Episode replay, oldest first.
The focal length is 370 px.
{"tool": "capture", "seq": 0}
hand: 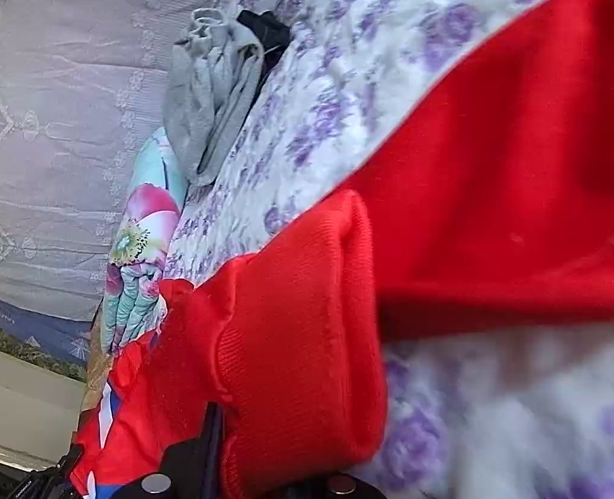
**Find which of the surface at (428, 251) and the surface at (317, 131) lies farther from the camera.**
The surface at (317, 131)

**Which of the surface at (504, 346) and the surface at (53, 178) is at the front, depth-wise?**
The surface at (504, 346)

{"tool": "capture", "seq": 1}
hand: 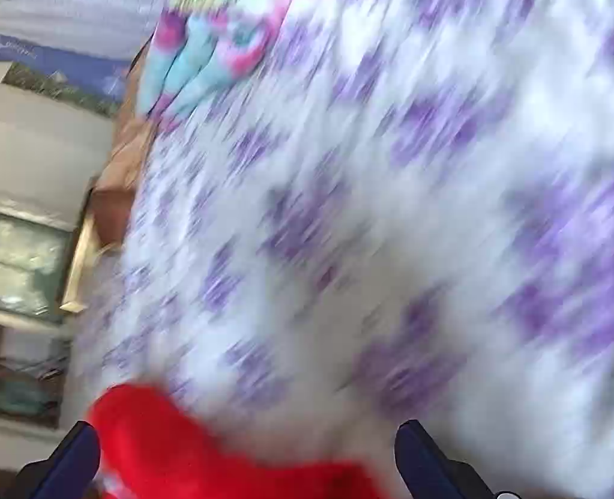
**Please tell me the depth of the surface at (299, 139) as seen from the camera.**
Approximately 23.8 cm

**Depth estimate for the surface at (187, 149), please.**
Approximately 45.3 cm

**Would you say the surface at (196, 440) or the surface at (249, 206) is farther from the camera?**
The surface at (249, 206)

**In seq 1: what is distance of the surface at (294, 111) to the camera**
Approximately 24.9 cm

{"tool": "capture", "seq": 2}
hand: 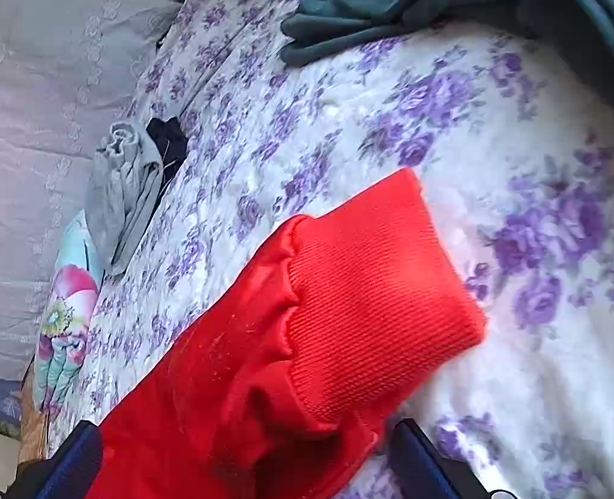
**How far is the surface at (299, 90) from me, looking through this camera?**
Approximately 30.3 cm

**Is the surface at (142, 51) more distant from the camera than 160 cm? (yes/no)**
No

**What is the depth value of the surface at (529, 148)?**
Approximately 11.1 cm

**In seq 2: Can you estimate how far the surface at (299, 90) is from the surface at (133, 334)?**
Approximately 34.7 cm

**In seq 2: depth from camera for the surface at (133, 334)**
Approximately 42.2 cm

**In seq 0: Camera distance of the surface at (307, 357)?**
Approximately 8.3 cm

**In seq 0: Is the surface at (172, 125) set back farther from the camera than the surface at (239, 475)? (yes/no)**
Yes

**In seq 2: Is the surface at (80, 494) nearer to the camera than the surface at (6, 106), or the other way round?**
The surface at (80, 494)

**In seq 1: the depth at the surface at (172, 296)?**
Approximately 33.1 cm

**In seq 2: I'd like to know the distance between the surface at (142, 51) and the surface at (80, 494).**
Approximately 82.9 cm

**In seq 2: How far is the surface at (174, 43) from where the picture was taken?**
Approximately 63.5 cm

